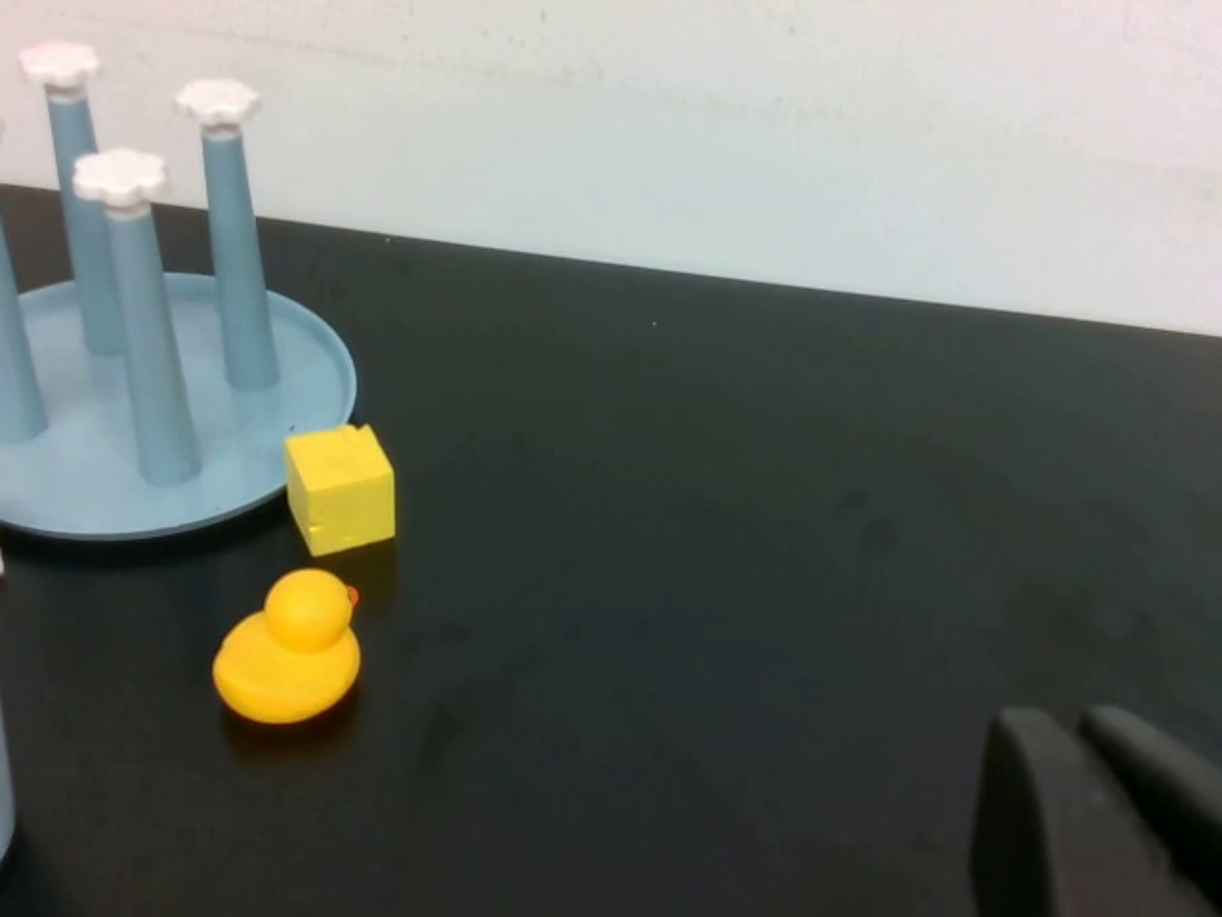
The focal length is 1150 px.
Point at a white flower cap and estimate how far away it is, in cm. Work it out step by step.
Location: (121, 176)
Opposite edges: (74, 170), (166, 186)
Apparent size = sqrt((166 - 74)**2 + (186 - 170)**2) = 93 px
True size ~ 2.7 cm
Depth = focal length * true size / apparent size = 1150 * 2.7 / 93 = 33.4 cm
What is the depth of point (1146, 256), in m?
0.542
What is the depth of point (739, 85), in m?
0.503
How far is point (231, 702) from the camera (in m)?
0.334
